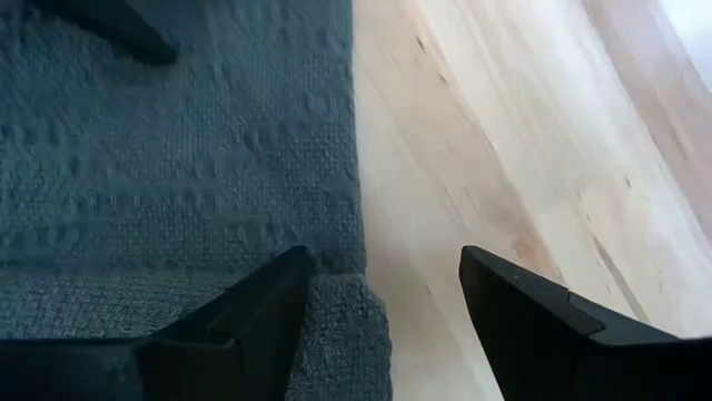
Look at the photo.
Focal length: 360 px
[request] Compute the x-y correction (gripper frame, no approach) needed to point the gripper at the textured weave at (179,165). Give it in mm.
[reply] left by 72 millimetres, up by 24 millimetres
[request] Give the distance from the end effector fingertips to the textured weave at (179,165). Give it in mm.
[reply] 80 millimetres
